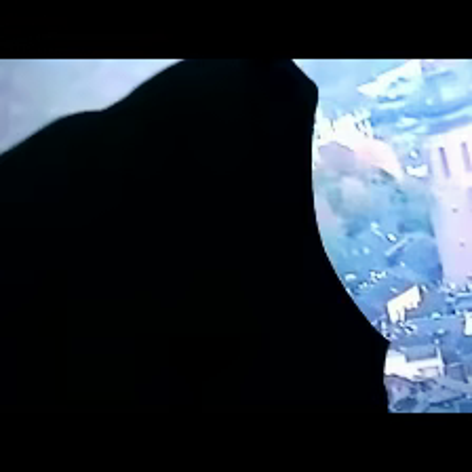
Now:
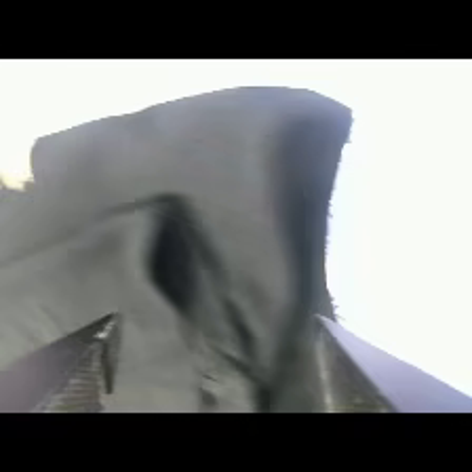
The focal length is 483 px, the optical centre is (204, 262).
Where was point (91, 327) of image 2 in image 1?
on the gripper
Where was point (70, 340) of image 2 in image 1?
on the gripper
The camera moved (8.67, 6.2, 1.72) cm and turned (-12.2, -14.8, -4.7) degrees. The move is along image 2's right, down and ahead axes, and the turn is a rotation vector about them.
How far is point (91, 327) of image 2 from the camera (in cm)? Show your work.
Match in image 1: it moves with the camera, so can't triangulate
Depth by eye ≈ 14.8 cm
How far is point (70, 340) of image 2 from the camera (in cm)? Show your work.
Match in image 1: it moves with the camera, so can't triangulate
Depth by eye ≈ 13.7 cm
